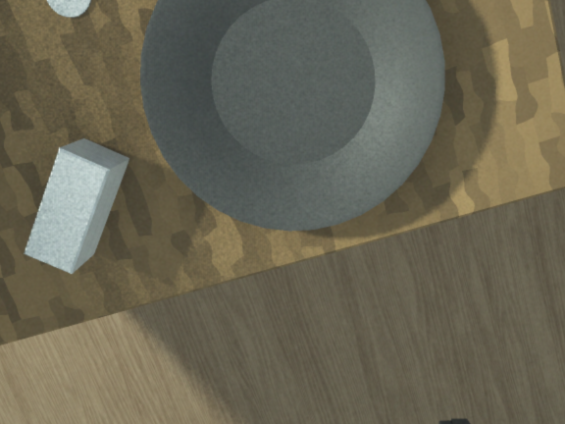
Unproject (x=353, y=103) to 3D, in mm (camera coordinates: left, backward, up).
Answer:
(-40, -328, 61)

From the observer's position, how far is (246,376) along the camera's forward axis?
49.51 inches

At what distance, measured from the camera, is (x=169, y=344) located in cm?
124.9

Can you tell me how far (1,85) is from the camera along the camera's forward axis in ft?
1.129

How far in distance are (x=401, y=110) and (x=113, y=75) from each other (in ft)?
0.540

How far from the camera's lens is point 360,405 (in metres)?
1.258

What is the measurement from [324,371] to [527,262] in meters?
0.472

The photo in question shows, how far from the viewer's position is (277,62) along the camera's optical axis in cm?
32.5

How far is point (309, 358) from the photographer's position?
4.055 ft

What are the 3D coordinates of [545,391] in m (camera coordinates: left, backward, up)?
(-0.555, -1.218, -0.377)

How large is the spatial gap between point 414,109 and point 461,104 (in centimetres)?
3.2

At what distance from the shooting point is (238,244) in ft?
1.183

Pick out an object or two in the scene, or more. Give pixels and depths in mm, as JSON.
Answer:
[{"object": "plate", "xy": [292, 89], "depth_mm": 329}, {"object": "block", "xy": [76, 204], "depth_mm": 323}]

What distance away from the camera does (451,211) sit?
34.5cm

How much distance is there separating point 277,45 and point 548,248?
0.981m
